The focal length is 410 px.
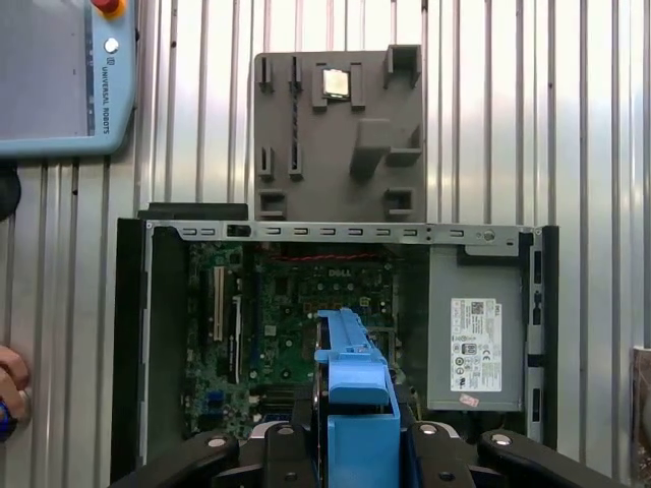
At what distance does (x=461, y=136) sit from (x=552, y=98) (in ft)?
0.42

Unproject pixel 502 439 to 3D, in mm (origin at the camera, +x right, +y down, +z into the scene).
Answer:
(49, 52, 108)

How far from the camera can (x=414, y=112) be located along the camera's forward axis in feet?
1.63

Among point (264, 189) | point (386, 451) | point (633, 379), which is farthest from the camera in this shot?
point (633, 379)

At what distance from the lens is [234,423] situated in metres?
0.47

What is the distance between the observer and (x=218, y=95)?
509mm

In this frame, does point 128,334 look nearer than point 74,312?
Yes

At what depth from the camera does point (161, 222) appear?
333 mm

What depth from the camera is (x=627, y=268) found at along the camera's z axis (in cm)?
49.5

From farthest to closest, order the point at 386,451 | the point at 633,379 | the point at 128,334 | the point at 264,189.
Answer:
the point at 633,379 > the point at 264,189 > the point at 128,334 > the point at 386,451

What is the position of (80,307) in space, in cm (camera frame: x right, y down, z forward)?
(-30.4, 7.4, 50.3)

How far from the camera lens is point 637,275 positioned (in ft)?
1.62

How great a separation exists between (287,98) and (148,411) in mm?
374

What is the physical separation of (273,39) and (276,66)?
44mm

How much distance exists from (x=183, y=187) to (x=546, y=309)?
0.42 meters

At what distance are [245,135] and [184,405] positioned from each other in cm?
33.3

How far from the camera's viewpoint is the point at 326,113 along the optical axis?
0.49 m

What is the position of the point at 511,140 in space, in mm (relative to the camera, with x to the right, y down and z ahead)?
(235, -135, 502)

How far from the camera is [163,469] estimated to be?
0.09 metres

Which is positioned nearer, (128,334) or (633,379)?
(128,334)

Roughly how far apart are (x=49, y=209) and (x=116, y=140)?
0.13m

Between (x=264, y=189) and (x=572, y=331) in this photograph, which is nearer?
(x=264, y=189)

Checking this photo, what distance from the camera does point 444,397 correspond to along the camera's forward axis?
0.34 m
